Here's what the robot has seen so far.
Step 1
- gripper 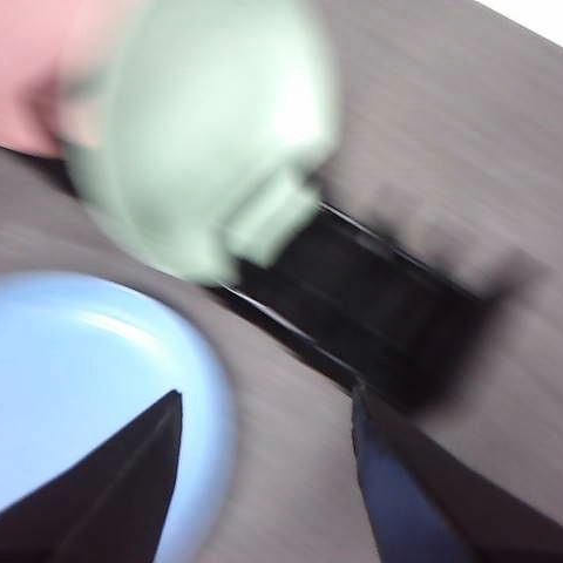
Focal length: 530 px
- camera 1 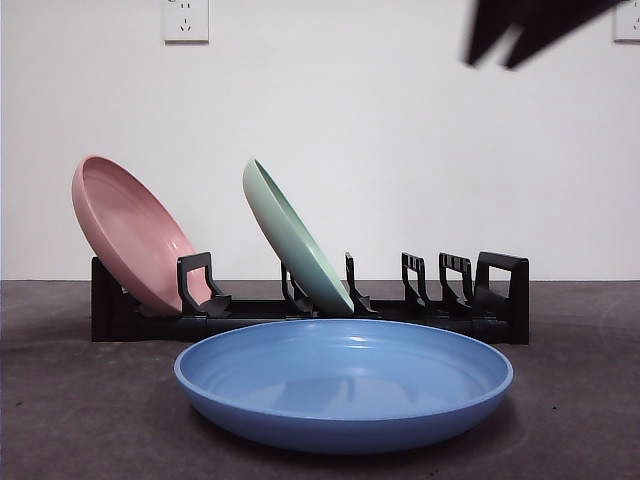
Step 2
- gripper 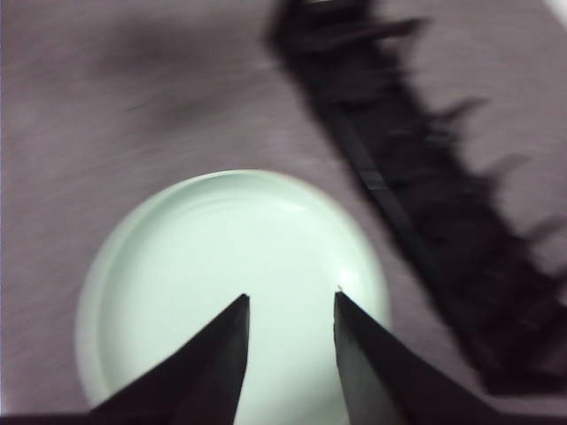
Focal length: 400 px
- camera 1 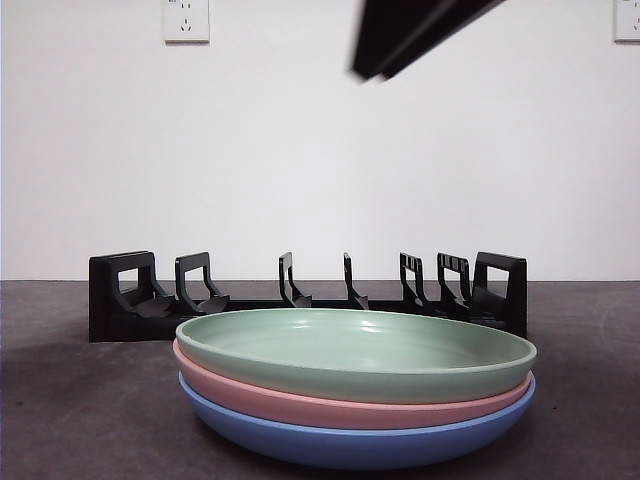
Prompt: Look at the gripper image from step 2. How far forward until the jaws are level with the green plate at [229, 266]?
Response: Approx. 17.1 centimeters.

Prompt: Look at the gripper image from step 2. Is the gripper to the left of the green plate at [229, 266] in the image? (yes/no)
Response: no

